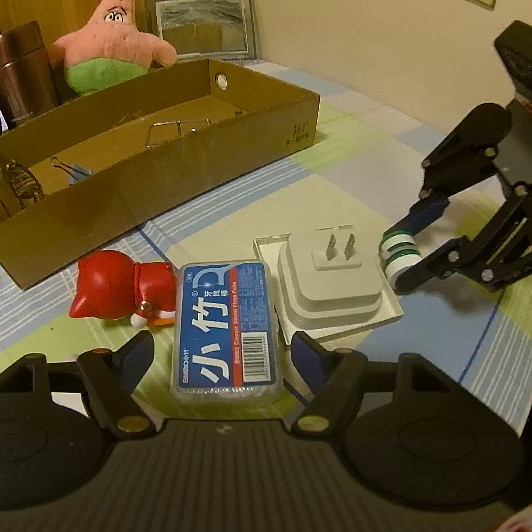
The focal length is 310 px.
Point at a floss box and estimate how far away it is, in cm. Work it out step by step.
Pixel: (225, 329)
Edges: (175, 332), (277, 329)
Apparent size = √((277 − 175)² + (332 − 329)²) = 102 px
True size ≈ 5.4 cm
Depth = focal length × true size ÷ apparent size = 310 × 5.4 ÷ 102 = 16.4 cm
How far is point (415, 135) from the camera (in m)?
0.360
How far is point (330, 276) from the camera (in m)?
0.174
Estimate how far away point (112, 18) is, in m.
0.396
